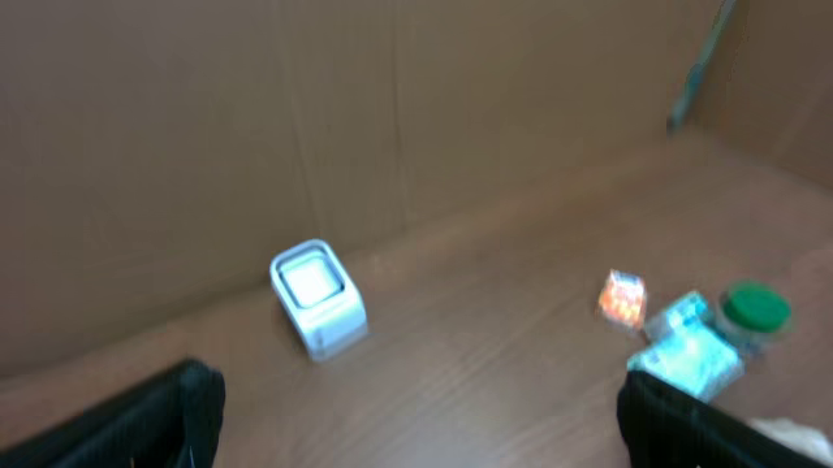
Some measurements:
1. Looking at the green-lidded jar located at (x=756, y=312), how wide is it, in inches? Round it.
3 in
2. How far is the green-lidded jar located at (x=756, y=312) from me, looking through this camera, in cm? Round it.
51 cm
